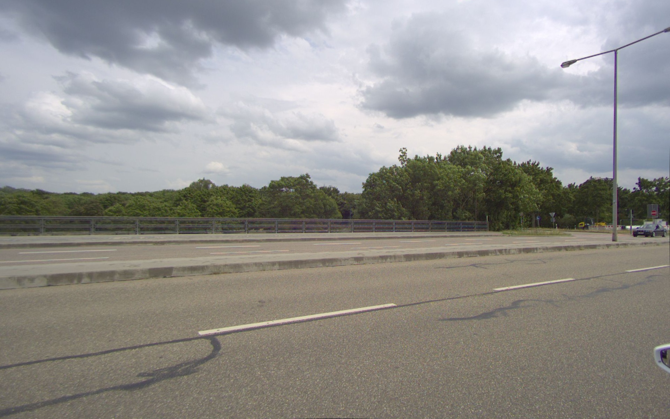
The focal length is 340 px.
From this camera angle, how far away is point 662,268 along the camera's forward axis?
987cm

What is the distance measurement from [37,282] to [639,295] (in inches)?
435

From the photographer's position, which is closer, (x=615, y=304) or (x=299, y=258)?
(x=615, y=304)

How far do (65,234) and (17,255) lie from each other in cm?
837

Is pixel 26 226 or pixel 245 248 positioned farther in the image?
pixel 26 226

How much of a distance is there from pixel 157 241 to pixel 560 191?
3168 inches

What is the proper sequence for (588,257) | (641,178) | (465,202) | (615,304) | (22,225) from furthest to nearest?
(641,178) → (465,202) → (22,225) → (588,257) → (615,304)

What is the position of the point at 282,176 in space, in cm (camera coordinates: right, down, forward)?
(-1142, -697, 7088)

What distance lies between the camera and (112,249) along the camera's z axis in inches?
547

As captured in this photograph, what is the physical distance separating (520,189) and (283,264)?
44.5 meters

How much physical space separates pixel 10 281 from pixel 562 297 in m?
9.74

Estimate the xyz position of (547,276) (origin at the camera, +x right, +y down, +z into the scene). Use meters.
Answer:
(5.05, 1.48, 8.26)

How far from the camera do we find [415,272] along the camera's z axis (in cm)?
834

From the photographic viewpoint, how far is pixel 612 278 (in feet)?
27.3

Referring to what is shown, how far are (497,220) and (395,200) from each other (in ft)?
43.3

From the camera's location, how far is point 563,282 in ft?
24.9

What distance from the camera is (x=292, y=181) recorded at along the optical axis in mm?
75390

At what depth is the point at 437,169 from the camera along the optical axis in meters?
35.7

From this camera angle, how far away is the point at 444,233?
28401 millimetres

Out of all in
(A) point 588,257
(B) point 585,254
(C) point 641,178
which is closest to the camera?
(A) point 588,257

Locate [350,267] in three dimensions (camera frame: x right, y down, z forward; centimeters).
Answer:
(32, 136, 876)

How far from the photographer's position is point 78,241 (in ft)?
52.8

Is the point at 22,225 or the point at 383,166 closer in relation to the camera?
the point at 22,225
